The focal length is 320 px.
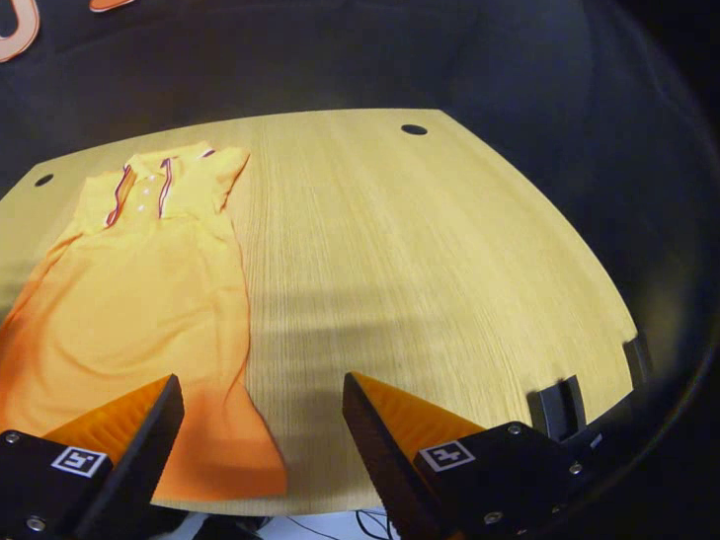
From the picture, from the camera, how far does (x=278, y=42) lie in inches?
17.80

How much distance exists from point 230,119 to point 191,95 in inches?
4.40

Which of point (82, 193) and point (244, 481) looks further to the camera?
point (82, 193)

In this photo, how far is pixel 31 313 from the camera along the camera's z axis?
0.20m

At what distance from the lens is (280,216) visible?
0.36 m

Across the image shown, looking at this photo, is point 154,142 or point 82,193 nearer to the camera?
point 82,193

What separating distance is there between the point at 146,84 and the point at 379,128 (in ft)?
1.63

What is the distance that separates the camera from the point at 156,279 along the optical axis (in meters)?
0.27

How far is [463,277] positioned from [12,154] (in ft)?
3.35

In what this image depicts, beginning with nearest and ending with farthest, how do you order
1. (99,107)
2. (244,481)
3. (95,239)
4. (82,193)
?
(244,481)
(95,239)
(82,193)
(99,107)

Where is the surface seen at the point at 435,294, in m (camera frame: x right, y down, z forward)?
(0.074, 0.027, 0.302)

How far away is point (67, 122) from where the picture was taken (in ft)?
1.36

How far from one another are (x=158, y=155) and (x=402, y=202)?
1.381ft

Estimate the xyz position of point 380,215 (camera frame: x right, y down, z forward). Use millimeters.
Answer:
(27, -72, 376)

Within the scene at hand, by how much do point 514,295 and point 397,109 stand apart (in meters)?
0.58

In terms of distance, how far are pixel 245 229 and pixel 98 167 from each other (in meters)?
0.42

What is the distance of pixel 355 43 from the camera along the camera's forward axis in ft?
1.61

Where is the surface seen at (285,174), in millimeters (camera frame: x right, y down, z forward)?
(-101, -157, 428)

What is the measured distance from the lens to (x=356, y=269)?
0.32 m

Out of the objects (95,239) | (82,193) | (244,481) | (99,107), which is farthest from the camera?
(99,107)

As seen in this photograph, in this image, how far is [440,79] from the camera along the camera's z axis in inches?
23.76

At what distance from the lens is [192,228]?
0.32 metres

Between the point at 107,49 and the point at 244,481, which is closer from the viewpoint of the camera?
the point at 244,481
